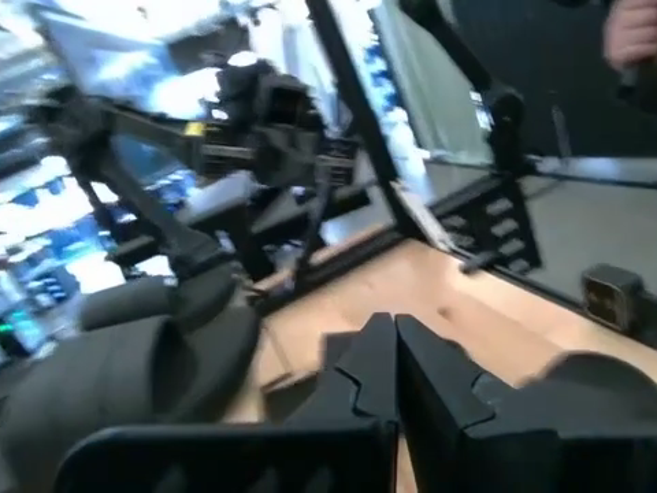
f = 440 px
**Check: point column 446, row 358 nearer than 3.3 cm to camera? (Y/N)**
N

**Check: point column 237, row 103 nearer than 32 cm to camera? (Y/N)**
N

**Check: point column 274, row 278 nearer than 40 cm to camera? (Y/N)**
N

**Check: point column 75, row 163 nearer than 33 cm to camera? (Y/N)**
N

